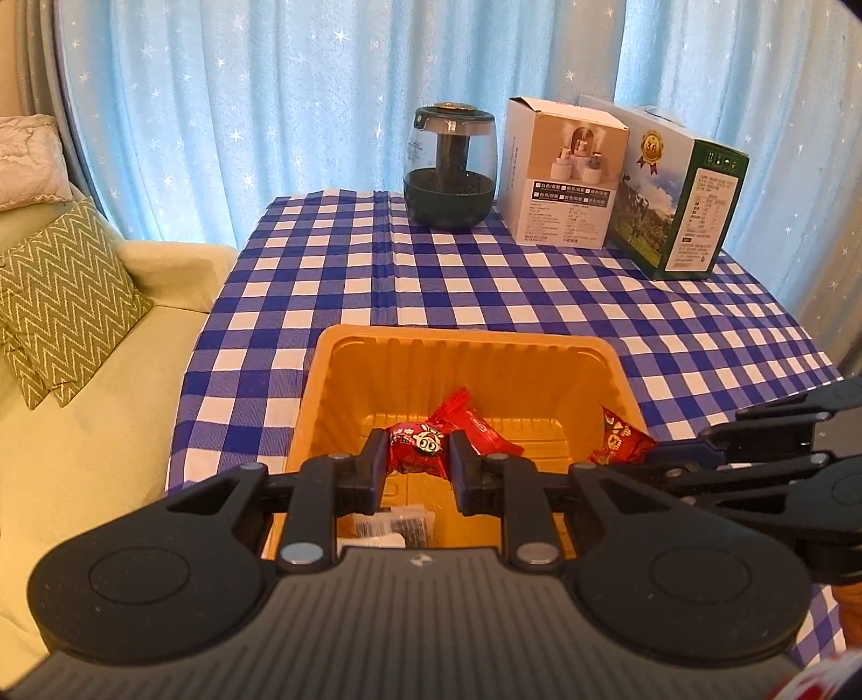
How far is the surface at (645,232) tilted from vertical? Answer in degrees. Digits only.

2

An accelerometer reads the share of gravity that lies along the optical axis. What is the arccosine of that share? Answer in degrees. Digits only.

47

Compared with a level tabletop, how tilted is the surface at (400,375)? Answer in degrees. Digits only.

75

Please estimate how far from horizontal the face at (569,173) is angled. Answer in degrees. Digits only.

89

